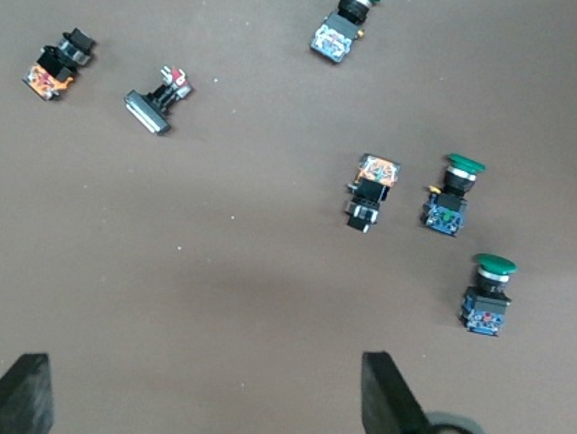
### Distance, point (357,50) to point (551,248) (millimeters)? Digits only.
292

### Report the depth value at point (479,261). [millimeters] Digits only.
577

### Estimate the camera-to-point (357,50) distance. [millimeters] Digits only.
540

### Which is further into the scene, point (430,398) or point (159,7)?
point (430,398)

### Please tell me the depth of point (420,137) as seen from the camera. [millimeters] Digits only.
559

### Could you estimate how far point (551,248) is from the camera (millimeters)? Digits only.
586

